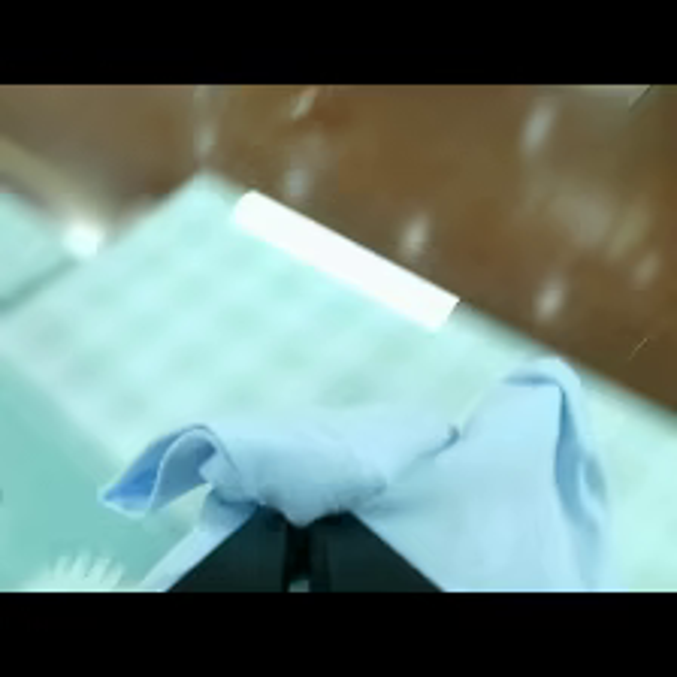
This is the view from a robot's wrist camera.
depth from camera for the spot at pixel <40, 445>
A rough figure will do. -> 61 cm.
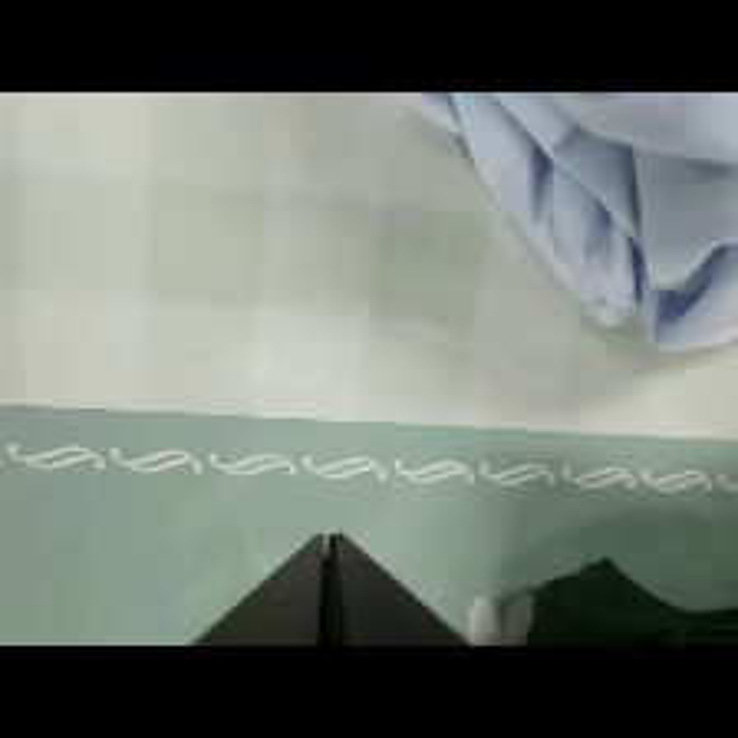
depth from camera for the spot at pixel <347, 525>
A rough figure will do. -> 32 cm.
